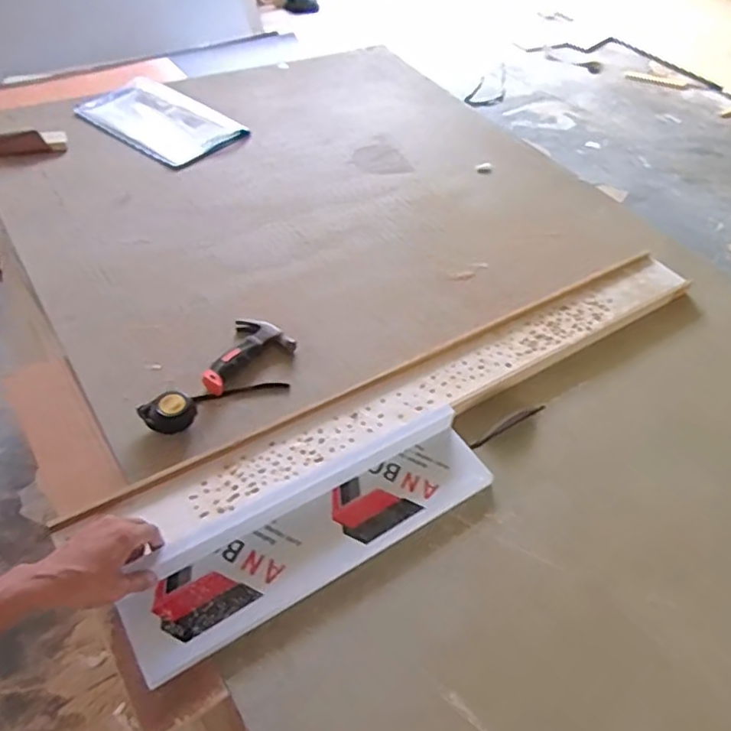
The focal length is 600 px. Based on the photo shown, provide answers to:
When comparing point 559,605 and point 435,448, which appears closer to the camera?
point 559,605

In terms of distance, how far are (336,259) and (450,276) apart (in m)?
0.219

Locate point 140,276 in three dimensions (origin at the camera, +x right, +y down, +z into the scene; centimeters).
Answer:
(-39.2, -15.5, 104.4)

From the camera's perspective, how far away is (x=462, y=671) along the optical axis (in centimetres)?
68.5

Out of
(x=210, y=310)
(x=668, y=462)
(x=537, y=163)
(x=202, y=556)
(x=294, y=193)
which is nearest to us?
(x=202, y=556)

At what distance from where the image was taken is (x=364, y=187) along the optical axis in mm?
1326

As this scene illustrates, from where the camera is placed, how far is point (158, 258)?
42.67 inches

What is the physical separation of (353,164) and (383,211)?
18.5 cm

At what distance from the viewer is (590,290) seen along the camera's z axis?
1.118 meters

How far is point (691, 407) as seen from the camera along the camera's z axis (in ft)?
3.185

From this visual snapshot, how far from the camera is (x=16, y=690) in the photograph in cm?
127.8

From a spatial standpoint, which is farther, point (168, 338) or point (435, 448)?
point (168, 338)

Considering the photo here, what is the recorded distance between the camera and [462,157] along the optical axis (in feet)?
4.684

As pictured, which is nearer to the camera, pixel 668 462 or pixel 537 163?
pixel 668 462

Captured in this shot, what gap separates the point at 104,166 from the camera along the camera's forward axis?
125.5 centimetres

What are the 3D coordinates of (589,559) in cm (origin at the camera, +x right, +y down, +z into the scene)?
(29.4, 25.5, 78.9)

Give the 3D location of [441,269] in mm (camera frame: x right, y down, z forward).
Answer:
(145, -183, 1140)

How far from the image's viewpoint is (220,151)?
135.6 centimetres

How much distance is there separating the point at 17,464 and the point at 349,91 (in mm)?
1310

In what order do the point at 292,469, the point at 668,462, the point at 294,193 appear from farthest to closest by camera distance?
1. the point at 294,193
2. the point at 668,462
3. the point at 292,469

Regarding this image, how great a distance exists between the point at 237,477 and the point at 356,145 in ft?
3.093

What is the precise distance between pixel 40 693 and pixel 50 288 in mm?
888

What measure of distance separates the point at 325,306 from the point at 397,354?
16.3 cm
